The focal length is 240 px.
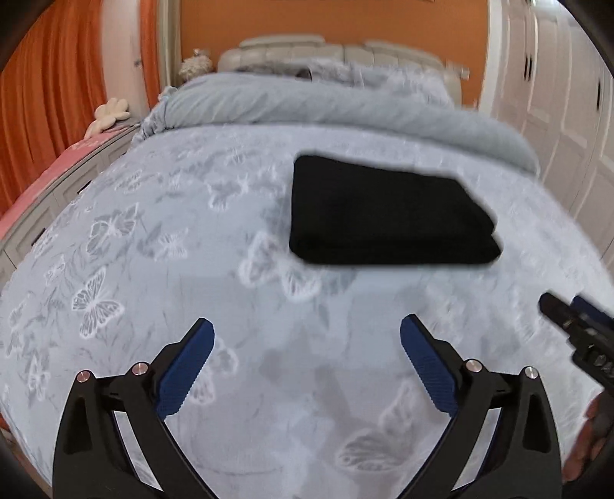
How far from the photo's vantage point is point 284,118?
2.492 ft

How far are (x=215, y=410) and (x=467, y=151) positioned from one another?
1020 millimetres

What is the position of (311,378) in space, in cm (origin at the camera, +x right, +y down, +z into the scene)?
(0.5, 11.4, 18.7)

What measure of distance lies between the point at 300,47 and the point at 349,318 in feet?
5.922

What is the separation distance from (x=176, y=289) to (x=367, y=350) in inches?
8.76

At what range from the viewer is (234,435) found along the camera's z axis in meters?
0.144

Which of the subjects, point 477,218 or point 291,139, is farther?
point 291,139

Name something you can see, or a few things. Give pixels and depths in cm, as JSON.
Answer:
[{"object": "bed", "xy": [161, 214], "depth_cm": 35.7}, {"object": "black pants", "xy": [388, 218], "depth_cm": 27.9}]

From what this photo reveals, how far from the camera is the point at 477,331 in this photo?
0.208 meters

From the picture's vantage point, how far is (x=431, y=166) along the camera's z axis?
0.528 meters

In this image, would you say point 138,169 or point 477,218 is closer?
point 477,218

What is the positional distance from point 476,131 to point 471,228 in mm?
687

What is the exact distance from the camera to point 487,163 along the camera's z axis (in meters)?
0.643

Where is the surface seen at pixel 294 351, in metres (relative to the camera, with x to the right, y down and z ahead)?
(-0.010, 0.095, 0.205)

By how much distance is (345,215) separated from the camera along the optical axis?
27.7 cm

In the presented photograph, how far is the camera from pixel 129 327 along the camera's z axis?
20.5cm

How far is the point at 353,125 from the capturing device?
73.5cm

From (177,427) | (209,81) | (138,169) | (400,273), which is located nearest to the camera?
(177,427)
